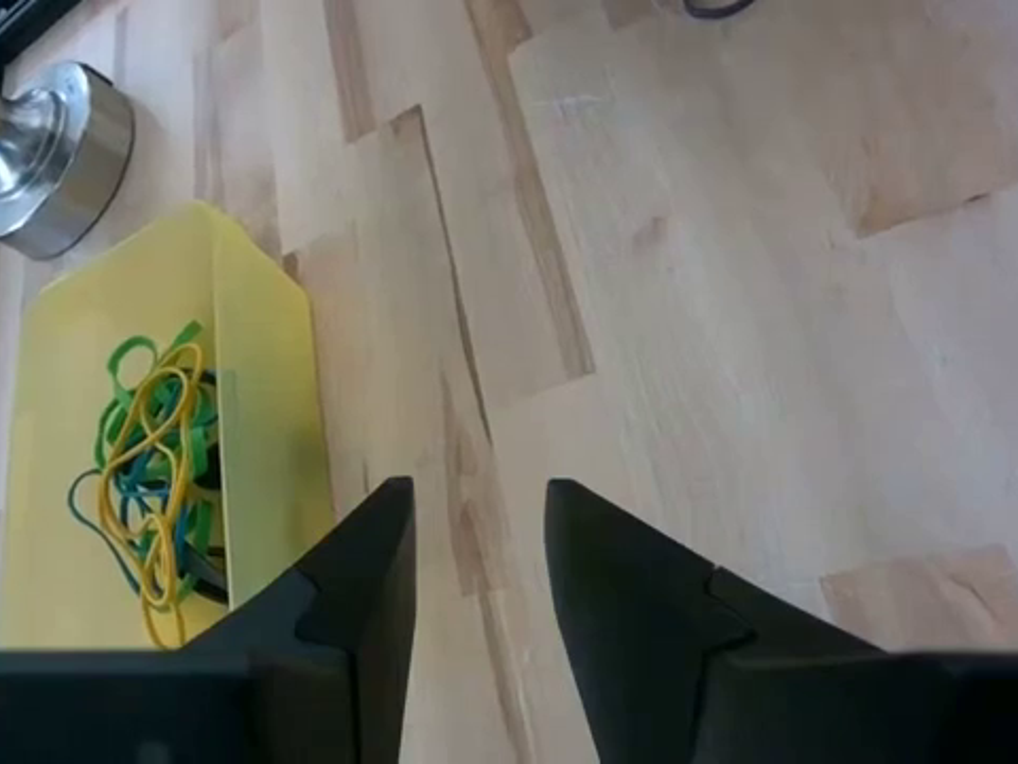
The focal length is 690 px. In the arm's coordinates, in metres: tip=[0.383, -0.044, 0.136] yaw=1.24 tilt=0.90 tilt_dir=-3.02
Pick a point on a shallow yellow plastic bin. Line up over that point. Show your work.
Shallow yellow plastic bin: pixel (185, 274)
Going straight down, the gripper lands at: (653, 601)
Error right in the image ≈ -0.175 m
Error up in the image ≈ 0.147 m
Image right, in the arm's axes = (cos(yaw), sin(yaw)) = (cos(1.24), sin(1.24)) = (0.325, 0.946)
Image up, in the arm's axes = (-sin(yaw), cos(yaw)) = (-0.946, 0.325)
Move = error right * image right + error up * image up = -0.175 * (0.325, 0.946) + 0.147 * (-0.946, 0.325) = (-0.196, -0.118) m
New position = tip + move = (0.383, -0.044) + (-0.196, -0.118) = (0.187, -0.162) m
Distance to move = sqrt((-0.196)^2 + (-0.118)^2) = 0.229 m
Lined up before moving (within 0.02 m)? 0.229 >= 0.02, so no
